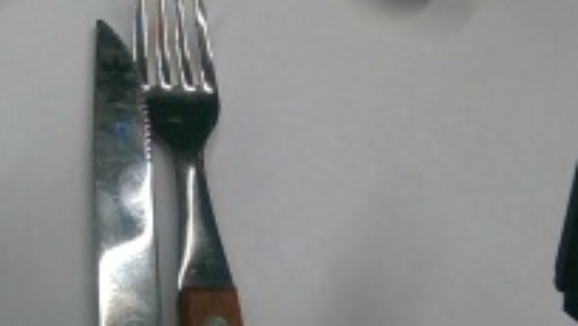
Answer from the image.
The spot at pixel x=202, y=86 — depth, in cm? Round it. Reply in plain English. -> Along the camera's viewing axis, the spot at pixel x=202, y=86 is 18cm out.
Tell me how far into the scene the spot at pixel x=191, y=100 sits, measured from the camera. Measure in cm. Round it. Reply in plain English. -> The spot at pixel x=191, y=100 appears at a camera distance of 17cm.
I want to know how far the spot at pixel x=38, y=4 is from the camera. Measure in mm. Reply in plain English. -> The spot at pixel x=38, y=4 sits 186mm from the camera.
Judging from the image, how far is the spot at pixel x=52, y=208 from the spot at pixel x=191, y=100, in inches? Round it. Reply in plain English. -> A string stretched from the spot at pixel x=52, y=208 to the spot at pixel x=191, y=100 would measure 2in.
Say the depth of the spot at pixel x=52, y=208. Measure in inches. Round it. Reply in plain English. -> The spot at pixel x=52, y=208 lies at roughly 6in from the camera.
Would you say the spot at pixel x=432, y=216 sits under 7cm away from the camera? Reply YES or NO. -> NO
